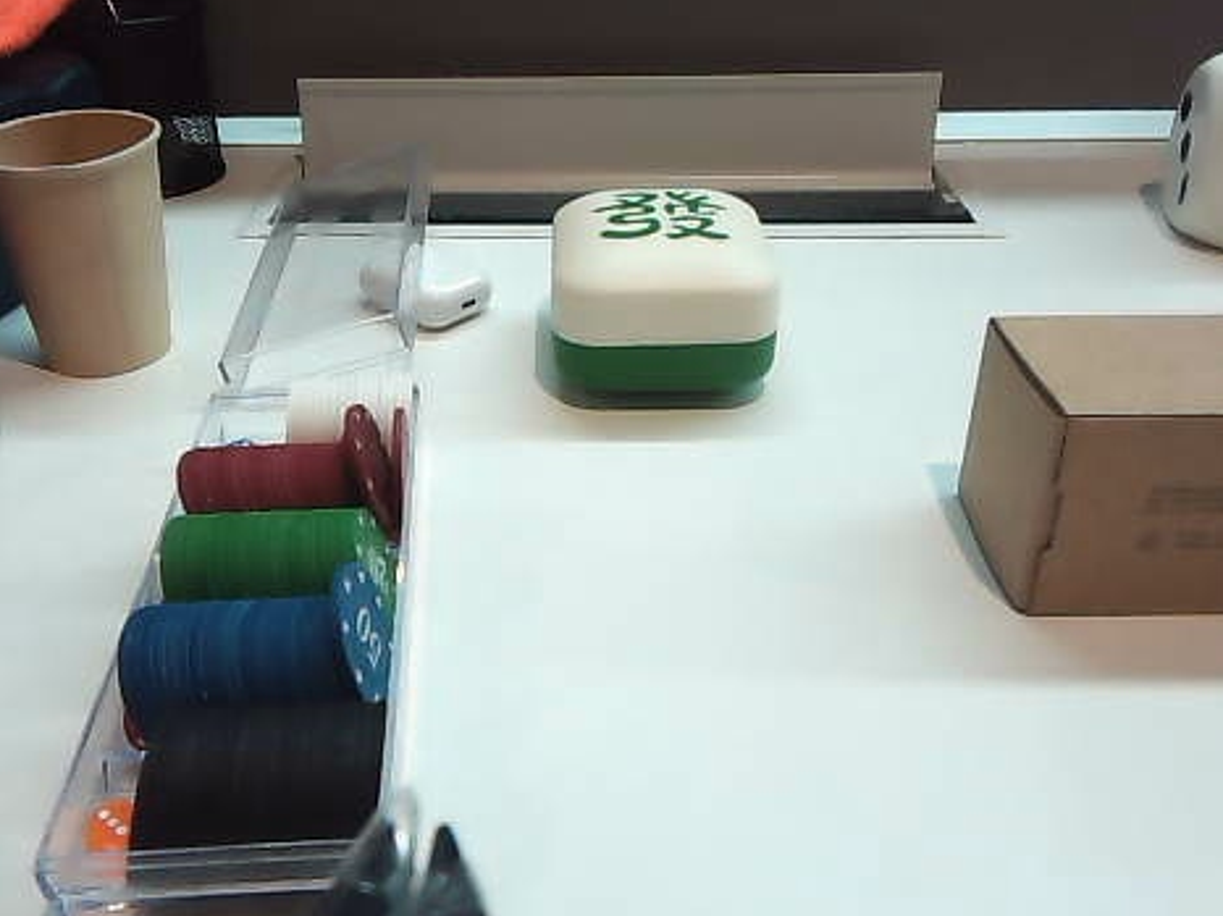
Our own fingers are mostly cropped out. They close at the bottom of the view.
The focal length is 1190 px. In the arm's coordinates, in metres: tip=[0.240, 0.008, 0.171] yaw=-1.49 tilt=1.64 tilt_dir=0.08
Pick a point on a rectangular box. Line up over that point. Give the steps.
Rectangular box: pixel (1150, 465)
Going straight down, the gripper lands: below the image
Gap right in the image: about 0.173 m
Gap up in the image: about 0.220 m
Image right, in the arm's axes = (cos(yaw), sin(yaw)) = (cos(-1.49), sin(-1.49)) = (0.081, -0.997)
Image up, in the arm's axes = (-sin(yaw), cos(yaw)) = (0.997, 0.081)
Move = gap right * image right + gap up * image up = 0.173 * (0.081, -0.997) + 0.220 * (0.997, 0.081) = (0.233, -0.155) m
Goal = tip + move = (0.240, 0.008) + (0.233, -0.155) = (0.473, -0.147) m
Distance to move = sqrt(0.233^2 + (-0.155)^2) = 0.280 m
Lined up before the move (within 0.02 m)? 0.280 >= 0.02, so no
